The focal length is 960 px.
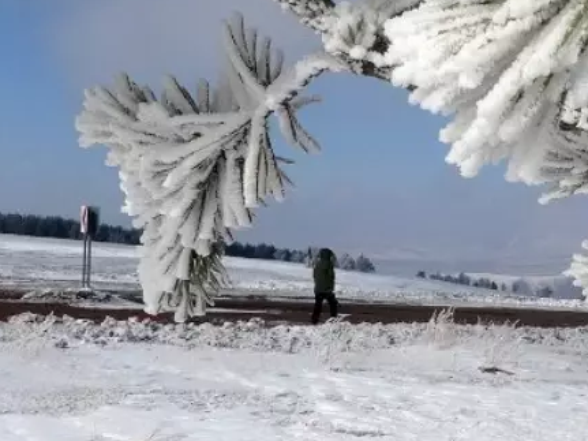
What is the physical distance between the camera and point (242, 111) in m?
1.62

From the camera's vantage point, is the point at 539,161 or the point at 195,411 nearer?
the point at 539,161

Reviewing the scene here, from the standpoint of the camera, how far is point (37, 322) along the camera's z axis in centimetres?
1180

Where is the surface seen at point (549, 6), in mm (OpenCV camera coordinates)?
(202, -169, 743)

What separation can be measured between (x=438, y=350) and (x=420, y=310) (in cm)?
841

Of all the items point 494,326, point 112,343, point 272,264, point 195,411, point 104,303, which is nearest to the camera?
point 195,411

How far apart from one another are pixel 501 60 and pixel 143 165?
3.20 ft

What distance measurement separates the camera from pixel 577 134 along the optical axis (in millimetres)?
1840

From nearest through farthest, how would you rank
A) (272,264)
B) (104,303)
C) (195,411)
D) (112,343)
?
(195,411), (112,343), (104,303), (272,264)

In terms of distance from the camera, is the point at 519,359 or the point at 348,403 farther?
the point at 519,359

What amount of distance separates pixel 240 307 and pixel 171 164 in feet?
55.3

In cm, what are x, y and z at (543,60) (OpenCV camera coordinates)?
(19, -12, 70)

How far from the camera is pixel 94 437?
6516 mm

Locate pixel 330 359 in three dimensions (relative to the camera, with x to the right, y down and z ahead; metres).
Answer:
(0.43, 1.57, 10.88)

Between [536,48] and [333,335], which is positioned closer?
[536,48]

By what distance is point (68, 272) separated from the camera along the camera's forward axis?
1220 inches

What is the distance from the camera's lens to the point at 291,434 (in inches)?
272

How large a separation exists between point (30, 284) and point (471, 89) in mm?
22795

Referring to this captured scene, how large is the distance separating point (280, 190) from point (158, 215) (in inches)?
10.2

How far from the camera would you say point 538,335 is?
593 inches

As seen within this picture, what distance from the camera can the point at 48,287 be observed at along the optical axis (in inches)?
829

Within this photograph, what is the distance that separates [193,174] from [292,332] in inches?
440

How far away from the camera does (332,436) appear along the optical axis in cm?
693
